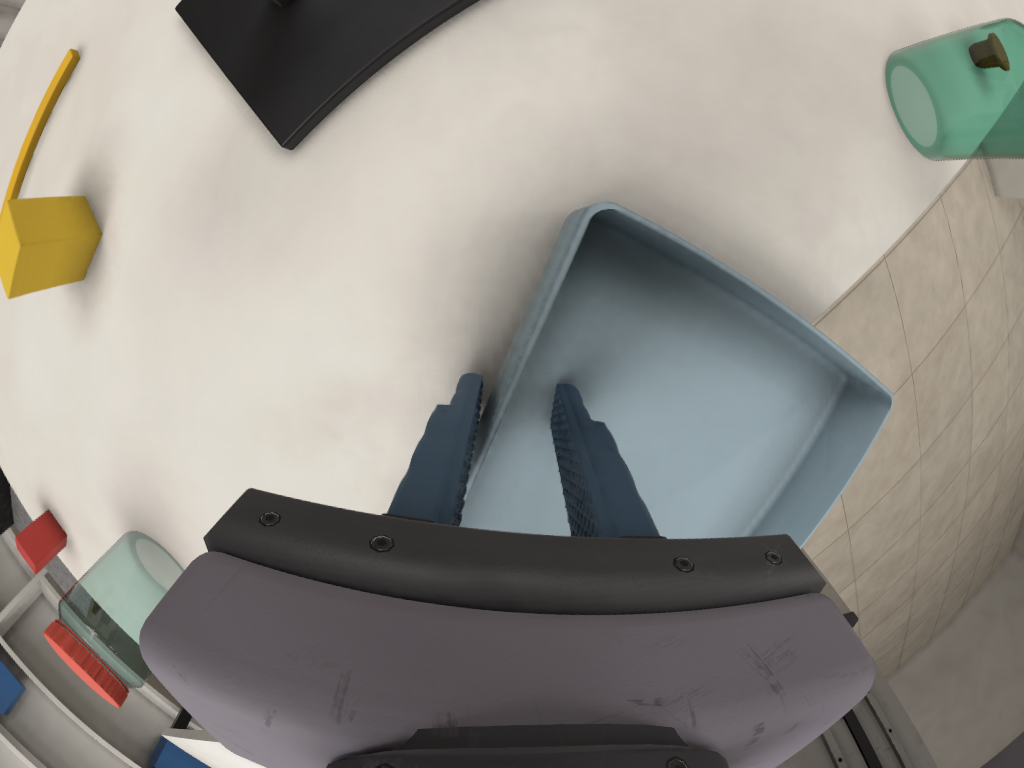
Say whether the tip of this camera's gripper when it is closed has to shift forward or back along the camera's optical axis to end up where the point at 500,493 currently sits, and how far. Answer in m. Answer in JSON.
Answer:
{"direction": "forward", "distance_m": 0.022}

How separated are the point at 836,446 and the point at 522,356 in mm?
219

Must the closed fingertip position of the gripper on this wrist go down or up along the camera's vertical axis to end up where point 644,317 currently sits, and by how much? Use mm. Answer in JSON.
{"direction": "up", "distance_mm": 42}

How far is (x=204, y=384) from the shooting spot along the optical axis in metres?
0.213

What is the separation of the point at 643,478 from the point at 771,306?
0.125m

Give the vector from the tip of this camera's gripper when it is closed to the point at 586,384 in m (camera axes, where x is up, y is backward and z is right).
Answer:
(0.008, 0.001, 0.036)

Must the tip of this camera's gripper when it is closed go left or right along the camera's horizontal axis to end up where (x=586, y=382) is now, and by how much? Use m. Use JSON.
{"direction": "right", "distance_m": 0.036}

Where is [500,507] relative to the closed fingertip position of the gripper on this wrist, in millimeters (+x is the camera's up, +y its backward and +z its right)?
(-65, -26, -10)

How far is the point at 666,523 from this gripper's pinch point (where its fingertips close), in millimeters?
135

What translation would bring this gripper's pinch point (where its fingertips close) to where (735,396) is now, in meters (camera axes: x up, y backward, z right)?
(0.001, -0.003, 0.128)

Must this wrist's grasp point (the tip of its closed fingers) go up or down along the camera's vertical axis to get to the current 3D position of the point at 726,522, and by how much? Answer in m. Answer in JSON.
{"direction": "down", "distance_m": 0.090}

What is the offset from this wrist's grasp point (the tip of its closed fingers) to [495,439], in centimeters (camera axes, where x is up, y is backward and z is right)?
(-2.2, -0.9, -1.2)

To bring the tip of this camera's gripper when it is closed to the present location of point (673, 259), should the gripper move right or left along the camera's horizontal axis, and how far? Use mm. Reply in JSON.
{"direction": "right", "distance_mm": 76}

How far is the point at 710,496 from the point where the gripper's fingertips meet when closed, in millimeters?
147

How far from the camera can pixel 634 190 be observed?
17.9 cm

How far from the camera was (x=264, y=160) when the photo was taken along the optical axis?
0.559 ft

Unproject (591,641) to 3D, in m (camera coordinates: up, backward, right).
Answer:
(-0.039, -0.051, 0.012)

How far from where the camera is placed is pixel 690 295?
0.190 metres

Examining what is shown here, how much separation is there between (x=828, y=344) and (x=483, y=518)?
21.5 cm

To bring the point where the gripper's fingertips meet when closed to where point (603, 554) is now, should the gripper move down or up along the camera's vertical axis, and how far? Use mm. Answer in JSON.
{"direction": "down", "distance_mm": 25}
